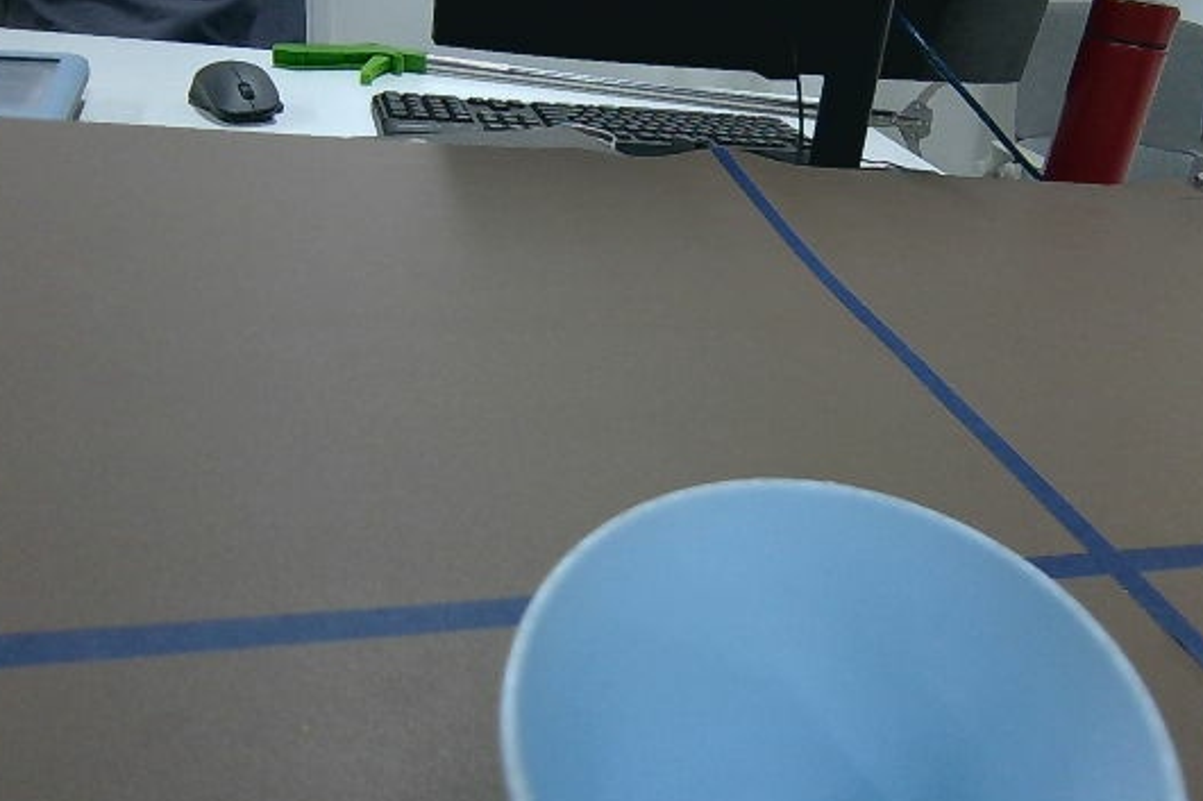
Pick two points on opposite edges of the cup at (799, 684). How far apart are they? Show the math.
True span ≈ 8.4 cm
Endpoints: (502, 684), (1142, 684)
Span in the image = 1142 − 502 = 640 px
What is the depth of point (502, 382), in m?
0.36
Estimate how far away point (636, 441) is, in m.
0.34
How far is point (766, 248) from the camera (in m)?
0.52
